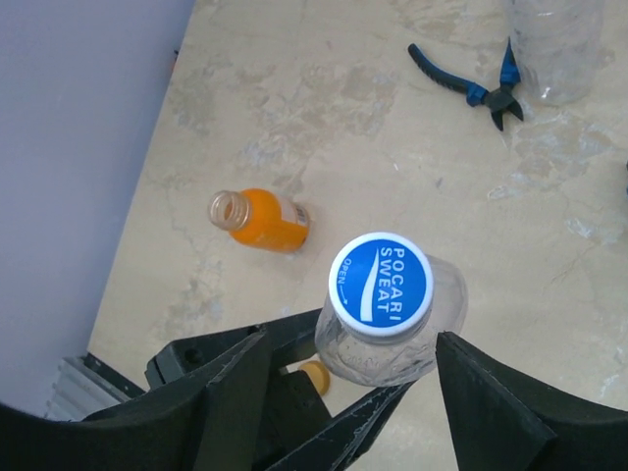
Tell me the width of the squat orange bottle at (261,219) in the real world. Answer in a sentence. The breadth of the squat orange bottle at (261,219) is about 6.1 centimetres.
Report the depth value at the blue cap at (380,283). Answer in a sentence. The camera sees the blue cap at (380,283) at a depth of 11.8 centimetres.
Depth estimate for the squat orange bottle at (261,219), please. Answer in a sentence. The squat orange bottle at (261,219) has a depth from the camera of 43.5 centimetres.
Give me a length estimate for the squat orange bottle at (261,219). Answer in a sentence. At its longest, the squat orange bottle at (261,219) measures roughly 11.7 centimetres.
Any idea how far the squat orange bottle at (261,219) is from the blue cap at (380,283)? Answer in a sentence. distance from the squat orange bottle at (261,219) to the blue cap at (380,283) is roughly 33.6 centimetres
